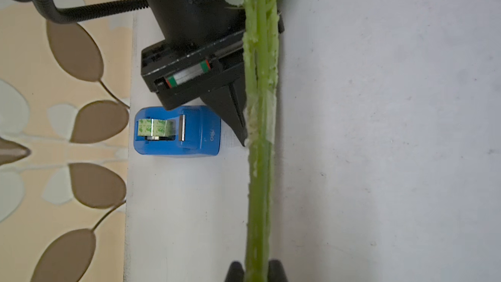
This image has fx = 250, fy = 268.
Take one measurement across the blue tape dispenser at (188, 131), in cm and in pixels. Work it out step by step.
True size ≈ 10.1 cm
Edge pixels: (134, 131), (220, 131)
Size in pixels = 220 - 134 = 86 px
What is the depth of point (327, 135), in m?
0.196
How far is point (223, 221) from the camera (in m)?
0.273
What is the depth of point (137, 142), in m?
0.310
